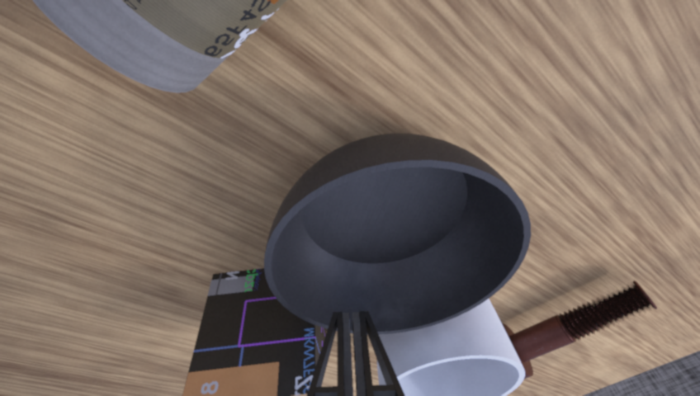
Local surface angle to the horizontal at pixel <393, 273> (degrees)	61
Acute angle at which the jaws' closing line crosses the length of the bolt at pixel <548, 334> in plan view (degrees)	44
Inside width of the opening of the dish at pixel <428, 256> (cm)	10.3
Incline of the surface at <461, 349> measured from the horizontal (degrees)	88
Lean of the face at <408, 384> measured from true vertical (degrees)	3
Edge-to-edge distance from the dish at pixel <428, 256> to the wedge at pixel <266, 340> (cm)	0.4
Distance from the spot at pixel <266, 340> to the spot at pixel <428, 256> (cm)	9.4
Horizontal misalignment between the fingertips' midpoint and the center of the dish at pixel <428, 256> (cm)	3.0
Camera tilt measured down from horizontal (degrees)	49
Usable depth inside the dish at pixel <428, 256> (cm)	3.5
